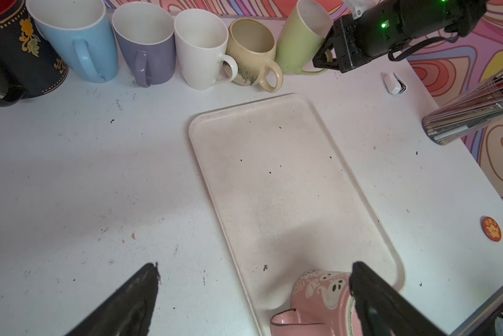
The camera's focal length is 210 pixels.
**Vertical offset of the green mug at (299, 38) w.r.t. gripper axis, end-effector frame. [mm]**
up 97

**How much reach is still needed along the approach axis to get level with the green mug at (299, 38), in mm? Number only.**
338

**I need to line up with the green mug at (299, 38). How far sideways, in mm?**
right 82

